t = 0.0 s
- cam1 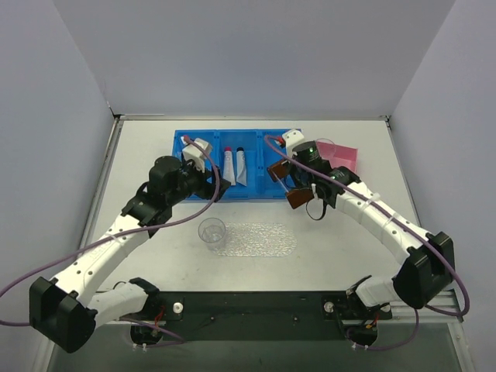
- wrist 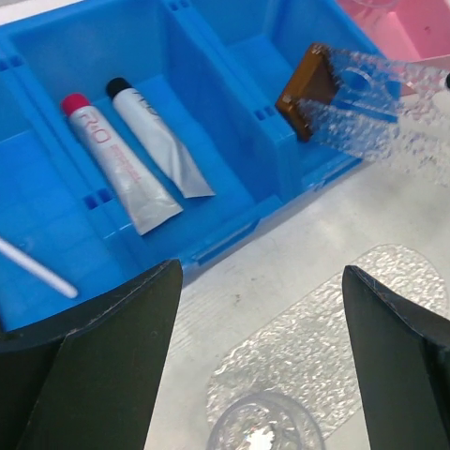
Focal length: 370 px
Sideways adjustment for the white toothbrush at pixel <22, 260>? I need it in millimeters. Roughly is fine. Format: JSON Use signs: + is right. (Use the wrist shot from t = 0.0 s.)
{"right_mm": -217}
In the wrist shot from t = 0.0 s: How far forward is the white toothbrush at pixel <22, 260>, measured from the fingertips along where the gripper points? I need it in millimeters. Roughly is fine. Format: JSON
{"value_mm": 97}
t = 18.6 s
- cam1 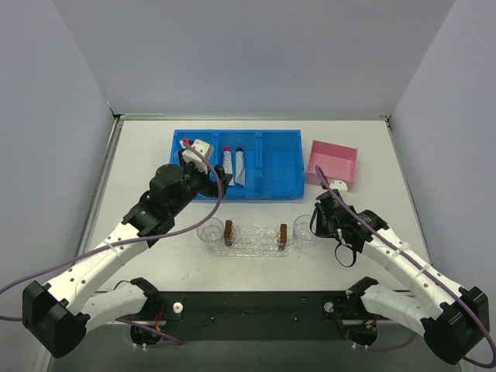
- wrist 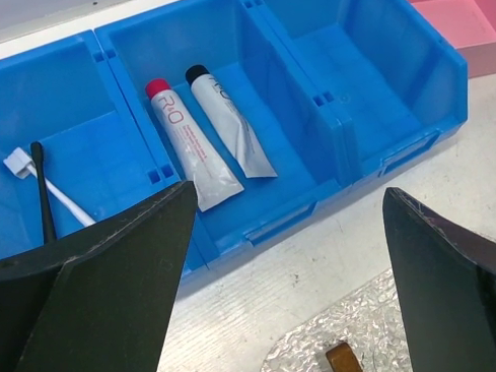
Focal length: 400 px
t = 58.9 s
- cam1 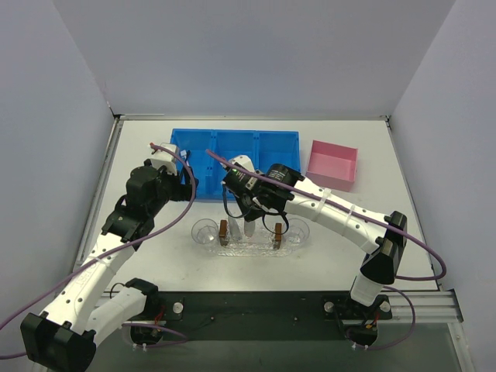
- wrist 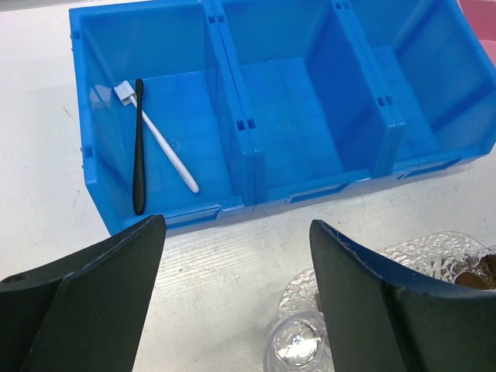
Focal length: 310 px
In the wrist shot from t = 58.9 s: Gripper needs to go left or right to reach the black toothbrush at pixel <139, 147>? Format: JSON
{"value": "left"}
